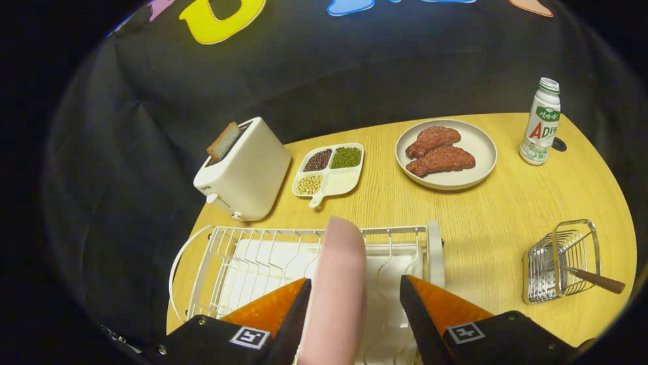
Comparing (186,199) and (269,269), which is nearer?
(269,269)

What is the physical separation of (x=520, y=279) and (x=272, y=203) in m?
0.465

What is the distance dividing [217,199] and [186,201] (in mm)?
573

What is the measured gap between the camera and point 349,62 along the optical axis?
428 mm

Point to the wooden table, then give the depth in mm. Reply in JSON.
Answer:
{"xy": [500, 214], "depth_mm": 232}

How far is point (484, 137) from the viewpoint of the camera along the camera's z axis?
323mm

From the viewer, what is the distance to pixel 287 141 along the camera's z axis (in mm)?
644

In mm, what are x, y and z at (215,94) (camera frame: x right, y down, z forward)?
(-339, -307, 542)

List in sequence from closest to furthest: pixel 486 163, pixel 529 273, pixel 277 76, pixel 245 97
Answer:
pixel 529 273
pixel 486 163
pixel 277 76
pixel 245 97

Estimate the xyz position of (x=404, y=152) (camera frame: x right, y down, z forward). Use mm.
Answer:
(155, -70, 394)

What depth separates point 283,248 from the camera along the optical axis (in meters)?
0.347

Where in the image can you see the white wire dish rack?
(245,260)

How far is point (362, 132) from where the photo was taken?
0.527 meters

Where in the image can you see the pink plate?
[334,309]

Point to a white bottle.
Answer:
(541, 122)

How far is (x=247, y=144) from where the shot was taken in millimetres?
402

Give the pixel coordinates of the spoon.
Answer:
(595, 278)

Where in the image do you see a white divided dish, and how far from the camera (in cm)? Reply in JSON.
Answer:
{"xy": [328, 173], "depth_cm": 43.3}

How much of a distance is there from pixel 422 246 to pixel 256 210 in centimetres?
31.2

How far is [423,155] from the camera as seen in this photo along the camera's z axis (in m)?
0.364

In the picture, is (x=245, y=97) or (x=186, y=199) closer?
(x=245, y=97)

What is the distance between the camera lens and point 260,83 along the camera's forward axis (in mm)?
505

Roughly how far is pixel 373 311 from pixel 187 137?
85.5 centimetres
